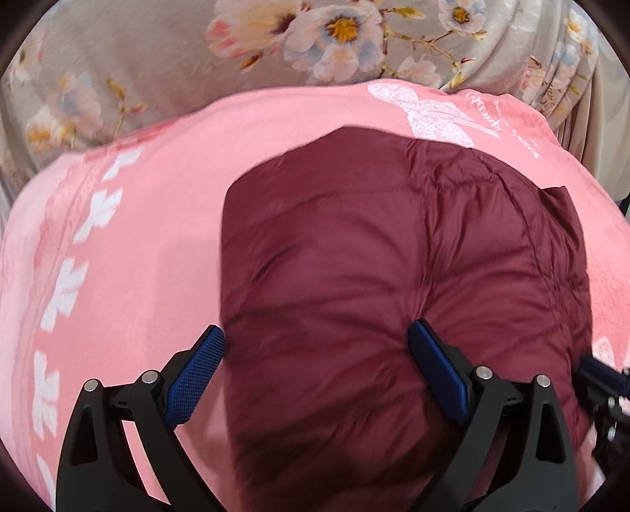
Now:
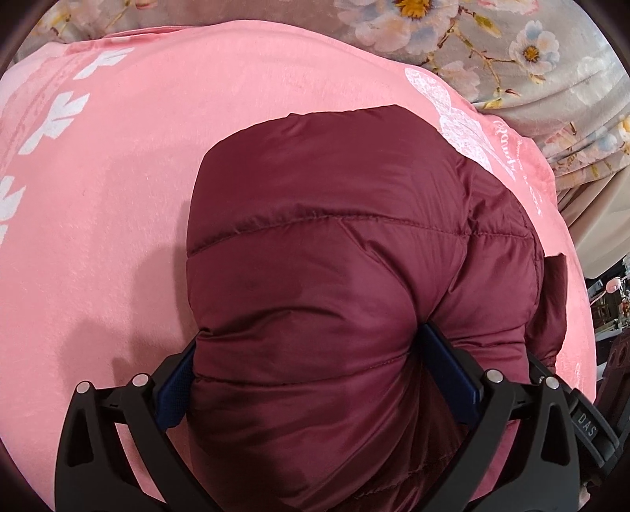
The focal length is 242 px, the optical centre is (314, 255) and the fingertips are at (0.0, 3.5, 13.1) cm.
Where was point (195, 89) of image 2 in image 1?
[205, 167]
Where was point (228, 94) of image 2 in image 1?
[230, 163]
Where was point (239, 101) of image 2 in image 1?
[239, 166]
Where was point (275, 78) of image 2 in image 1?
[260, 139]
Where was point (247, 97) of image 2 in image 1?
[244, 161]
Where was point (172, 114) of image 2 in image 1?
[193, 190]
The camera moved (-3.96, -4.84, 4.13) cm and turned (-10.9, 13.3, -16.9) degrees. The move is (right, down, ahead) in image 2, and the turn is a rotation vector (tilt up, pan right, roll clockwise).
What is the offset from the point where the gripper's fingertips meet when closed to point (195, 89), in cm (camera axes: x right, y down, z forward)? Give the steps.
Match in image 1: (205, 167)
Lens distortion: too large to triangulate
Estimated depth ≈ 18.9 cm
Right of the camera ≈ -12.6 cm
Down from the camera ≈ -17.5 cm
Offset = (right, down, depth) − fingertips = (-12.6, -17.5, 18.9) − (0.0, 3.5, 13.1) = (-12.6, -21.0, 5.8) cm
Would the fingertips close on that exact spot? no
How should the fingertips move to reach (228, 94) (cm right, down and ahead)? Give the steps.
Match in image 1: (230, 163)
Lens distortion: too large to triangulate
Estimated depth ≈ 19.6 cm
Right of the camera ≈ -8.8 cm
Down from the camera ≈ -16.4 cm
Offset = (right, down, depth) − fingertips = (-8.8, -16.4, 19.6) − (0.0, 3.5, 13.1) = (-8.8, -19.9, 6.5) cm
Would the fingertips close on that exact spot? no
